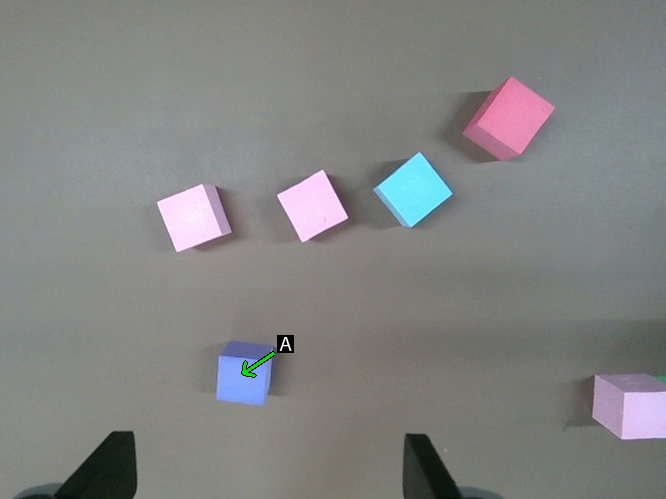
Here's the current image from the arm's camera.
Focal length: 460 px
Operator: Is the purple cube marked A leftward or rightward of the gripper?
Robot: Left.
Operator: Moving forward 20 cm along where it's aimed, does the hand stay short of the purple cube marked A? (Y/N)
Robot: Y.
